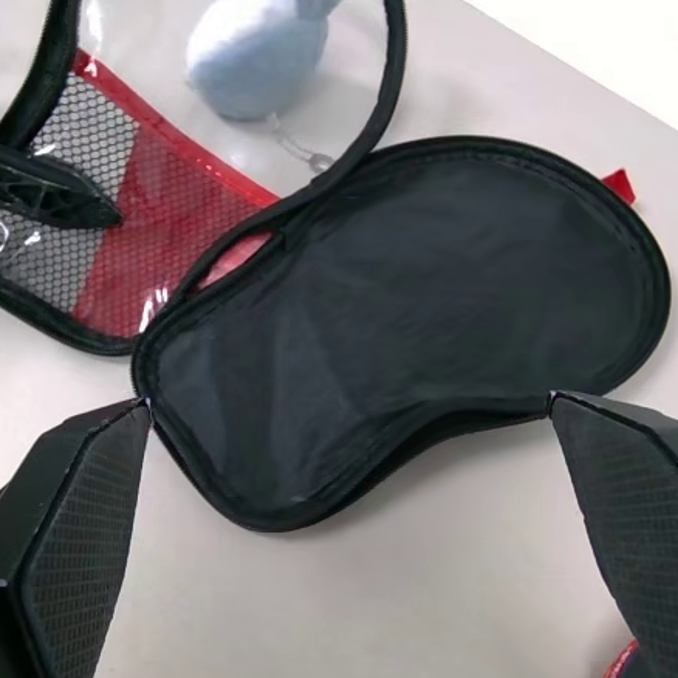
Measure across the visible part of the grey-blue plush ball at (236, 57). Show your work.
True span: about 7.6 cm
Endpoints: (186, 57), (319, 57)
Span in the image = 319 - 186 = 133 px
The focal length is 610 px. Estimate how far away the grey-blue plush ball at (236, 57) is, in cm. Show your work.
Depth = focal length * true span / span in the image = 610 * 7.6 / 133 = 34.9 cm
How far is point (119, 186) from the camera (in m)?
0.294
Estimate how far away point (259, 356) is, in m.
0.278
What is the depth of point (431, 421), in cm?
23.7
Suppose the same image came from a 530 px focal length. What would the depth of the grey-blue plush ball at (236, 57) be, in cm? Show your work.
Depth = focal length * true span / span in the image = 530 * 7.6 / 133 = 30.3 cm
